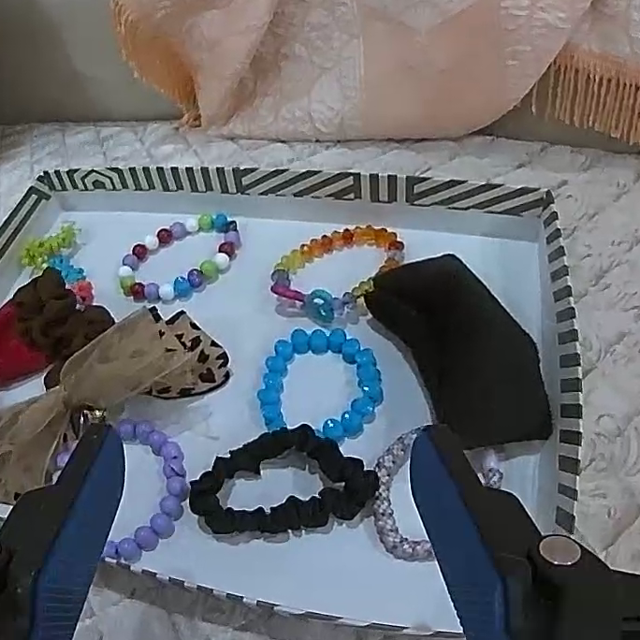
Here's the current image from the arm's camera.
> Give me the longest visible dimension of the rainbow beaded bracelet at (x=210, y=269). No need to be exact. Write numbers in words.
seventy-eight millimetres
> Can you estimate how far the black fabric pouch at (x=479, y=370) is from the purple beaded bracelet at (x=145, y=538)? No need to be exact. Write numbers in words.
one hundred fifty-four millimetres
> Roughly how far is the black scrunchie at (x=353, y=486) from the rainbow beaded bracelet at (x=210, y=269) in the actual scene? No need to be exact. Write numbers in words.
one hundred fifty-two millimetres
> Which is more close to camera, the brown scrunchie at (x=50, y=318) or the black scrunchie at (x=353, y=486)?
the black scrunchie
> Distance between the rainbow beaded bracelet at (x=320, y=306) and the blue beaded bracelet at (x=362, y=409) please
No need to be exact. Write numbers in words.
sixty millimetres
